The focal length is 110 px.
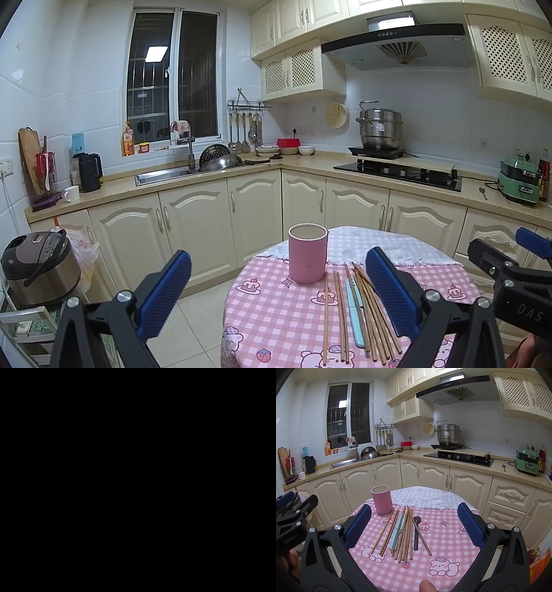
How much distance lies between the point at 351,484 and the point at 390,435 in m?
1.213

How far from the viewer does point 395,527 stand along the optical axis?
350 millimetres

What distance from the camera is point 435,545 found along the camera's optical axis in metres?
0.271

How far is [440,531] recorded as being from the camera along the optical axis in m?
0.326

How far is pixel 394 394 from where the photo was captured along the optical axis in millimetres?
1422

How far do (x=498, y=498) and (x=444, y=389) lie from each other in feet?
3.656

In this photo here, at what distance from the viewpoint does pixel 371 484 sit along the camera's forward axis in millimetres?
1308

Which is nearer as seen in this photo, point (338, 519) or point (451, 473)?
point (451, 473)

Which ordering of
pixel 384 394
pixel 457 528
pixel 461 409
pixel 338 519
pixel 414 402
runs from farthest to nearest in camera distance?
pixel 384 394
pixel 414 402
pixel 461 409
pixel 338 519
pixel 457 528

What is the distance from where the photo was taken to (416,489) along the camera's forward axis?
632mm

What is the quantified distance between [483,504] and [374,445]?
6.087ft

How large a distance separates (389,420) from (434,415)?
866 mm

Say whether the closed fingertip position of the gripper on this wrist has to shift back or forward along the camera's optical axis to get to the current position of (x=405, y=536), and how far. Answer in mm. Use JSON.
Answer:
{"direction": "forward", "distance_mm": 181}

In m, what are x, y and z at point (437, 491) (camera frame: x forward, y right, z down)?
(0.593, 0.127, 0.100)

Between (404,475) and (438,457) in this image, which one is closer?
(438,457)

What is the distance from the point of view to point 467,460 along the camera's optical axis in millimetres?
905

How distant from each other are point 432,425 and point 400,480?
3.296 feet

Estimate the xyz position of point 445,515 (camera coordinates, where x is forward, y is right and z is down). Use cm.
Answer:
(40.3, 12.5, 17.1)

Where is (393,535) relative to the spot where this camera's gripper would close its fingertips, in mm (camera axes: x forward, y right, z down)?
(184, -74, 172)

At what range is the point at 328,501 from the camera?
0.933m

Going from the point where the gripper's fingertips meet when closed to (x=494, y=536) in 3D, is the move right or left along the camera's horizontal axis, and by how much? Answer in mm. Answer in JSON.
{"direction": "right", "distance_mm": 56}

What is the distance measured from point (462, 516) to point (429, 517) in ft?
1.068

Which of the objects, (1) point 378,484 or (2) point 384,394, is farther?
(2) point 384,394

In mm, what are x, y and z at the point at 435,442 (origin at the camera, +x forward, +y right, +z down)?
(1663, 325, -518)

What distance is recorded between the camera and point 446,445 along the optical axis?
3.663 feet

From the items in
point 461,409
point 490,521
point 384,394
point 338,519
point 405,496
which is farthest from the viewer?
point 384,394

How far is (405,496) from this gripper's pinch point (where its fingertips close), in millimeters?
453
